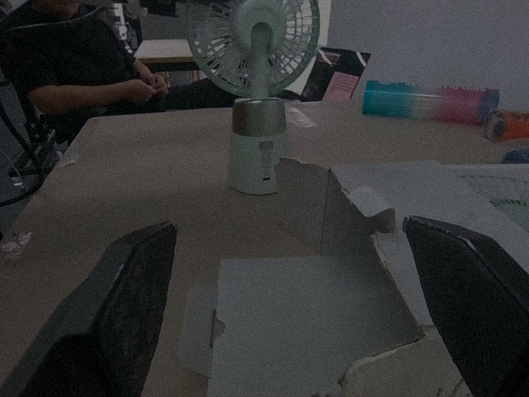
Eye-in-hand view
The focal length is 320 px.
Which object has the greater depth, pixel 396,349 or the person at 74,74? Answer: person at 74,74
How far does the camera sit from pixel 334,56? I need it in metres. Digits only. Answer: 1.003
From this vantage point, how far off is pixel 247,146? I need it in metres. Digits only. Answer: 0.342
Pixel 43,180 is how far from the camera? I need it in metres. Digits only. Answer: 0.405
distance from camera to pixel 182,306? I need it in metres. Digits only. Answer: 0.223
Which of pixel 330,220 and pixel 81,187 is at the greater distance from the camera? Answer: pixel 81,187
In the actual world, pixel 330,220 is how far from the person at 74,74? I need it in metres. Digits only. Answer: 1.187
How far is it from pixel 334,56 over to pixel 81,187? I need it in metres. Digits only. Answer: 0.876
